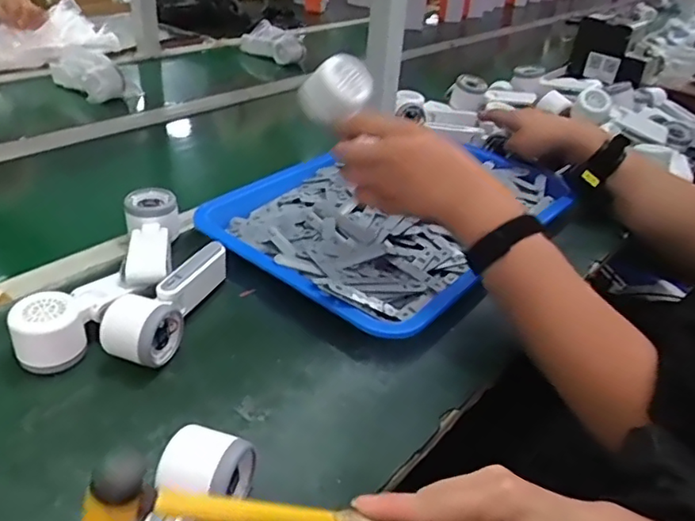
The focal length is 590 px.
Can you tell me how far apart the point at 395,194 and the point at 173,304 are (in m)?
0.241

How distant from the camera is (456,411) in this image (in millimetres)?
525

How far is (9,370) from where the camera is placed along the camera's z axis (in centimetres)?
53.1

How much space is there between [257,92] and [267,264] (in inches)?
25.36

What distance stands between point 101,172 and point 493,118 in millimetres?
966

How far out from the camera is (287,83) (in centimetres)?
121.6

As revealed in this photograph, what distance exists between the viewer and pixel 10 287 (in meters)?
0.619

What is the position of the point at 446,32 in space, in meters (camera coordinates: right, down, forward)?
(0.351, -0.809, 2.074)

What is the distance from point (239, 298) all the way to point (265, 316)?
0.044m

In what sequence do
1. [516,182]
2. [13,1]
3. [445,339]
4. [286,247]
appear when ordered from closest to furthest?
[445,339]
[286,247]
[516,182]
[13,1]

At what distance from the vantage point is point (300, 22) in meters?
1.988

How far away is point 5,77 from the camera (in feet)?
4.212

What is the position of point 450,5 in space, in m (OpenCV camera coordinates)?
(0.394, -0.974, 2.241)

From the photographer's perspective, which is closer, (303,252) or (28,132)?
(303,252)

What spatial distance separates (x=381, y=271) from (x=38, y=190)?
1.162 m

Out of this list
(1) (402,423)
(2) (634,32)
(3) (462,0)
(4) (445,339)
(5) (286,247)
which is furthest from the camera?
(3) (462,0)

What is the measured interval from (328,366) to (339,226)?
19.1 cm

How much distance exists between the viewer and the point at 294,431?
19.66 inches

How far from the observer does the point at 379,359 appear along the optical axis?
57.7 cm

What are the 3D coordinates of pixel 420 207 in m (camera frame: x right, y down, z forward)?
(0.072, -0.052, 0.577)

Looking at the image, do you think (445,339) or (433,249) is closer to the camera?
(445,339)

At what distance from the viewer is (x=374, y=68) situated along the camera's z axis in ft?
3.114

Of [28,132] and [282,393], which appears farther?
[28,132]
